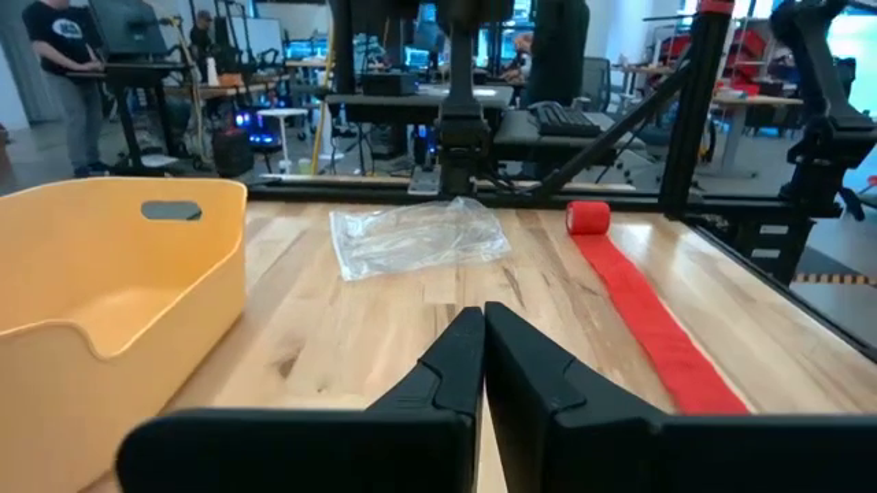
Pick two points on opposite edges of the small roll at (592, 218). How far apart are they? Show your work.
Physical size ≈ 6.3 cm
Endpoints: (566, 218), (610, 218)
Size in the image = 610 − 566 = 44 px
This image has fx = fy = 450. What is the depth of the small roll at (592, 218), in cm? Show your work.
Distance = focal length × physical size ÷ size in the image = 450 × 6.3 ÷ 44 = 64.4 cm
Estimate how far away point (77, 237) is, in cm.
41.3
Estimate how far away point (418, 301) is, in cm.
47.0
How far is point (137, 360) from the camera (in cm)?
26.3
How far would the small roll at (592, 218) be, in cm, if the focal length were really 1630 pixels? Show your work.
Distance = focal length × physical size ÷ size in the image = 1630 × 6.3 ÷ 44 = 233.4 cm
